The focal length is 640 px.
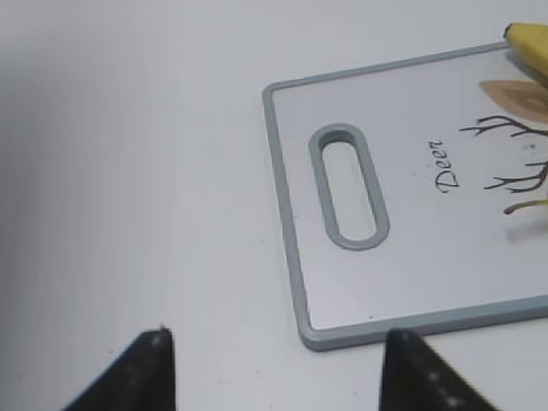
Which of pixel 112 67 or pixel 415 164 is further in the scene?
pixel 112 67

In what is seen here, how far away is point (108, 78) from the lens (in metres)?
0.544

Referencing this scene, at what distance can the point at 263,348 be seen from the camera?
0.367 meters

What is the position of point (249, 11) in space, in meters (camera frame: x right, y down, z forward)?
(-0.022, -0.174, 0.578)

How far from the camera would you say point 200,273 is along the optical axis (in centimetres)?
40.4

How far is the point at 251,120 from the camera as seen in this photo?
1.600 feet

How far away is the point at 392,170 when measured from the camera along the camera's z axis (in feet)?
1.413

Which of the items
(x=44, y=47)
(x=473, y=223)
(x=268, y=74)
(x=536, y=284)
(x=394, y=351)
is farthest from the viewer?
(x=44, y=47)

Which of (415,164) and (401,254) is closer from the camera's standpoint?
(401,254)

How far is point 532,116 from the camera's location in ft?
1.459

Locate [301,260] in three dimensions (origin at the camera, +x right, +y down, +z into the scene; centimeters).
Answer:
(1.7, 3.4, 39.5)

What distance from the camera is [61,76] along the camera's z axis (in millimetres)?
552

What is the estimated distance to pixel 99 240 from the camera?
0.432m

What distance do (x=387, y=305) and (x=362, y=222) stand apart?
0.061 metres

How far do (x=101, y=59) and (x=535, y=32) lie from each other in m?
0.347

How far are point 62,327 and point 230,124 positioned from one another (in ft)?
0.629

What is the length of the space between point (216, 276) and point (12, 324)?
12.9 cm

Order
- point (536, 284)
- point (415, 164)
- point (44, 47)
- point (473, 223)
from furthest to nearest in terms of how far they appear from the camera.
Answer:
point (44, 47)
point (415, 164)
point (473, 223)
point (536, 284)

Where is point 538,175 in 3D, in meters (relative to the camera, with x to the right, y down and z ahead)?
(0.166, -0.019, 0.412)

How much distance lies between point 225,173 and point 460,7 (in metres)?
0.250

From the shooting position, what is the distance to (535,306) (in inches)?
14.06

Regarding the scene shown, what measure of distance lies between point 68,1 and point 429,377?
615 mm

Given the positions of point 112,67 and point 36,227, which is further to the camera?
point 112,67
